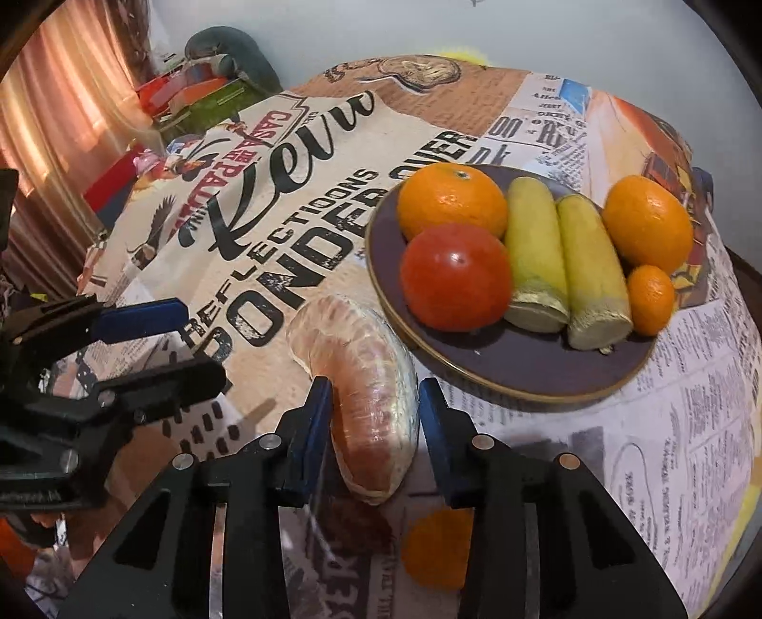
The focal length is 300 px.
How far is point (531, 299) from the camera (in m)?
0.113
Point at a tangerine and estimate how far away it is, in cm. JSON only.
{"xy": [443, 192], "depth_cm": 13.8}
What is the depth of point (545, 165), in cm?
21.7
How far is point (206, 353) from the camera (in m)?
0.160
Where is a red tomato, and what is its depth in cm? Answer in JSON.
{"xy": [453, 269], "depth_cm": 10.6}
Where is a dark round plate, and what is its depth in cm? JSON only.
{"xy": [509, 360], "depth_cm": 12.4}
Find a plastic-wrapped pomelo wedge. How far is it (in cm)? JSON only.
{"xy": [337, 338], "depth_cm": 13.2}
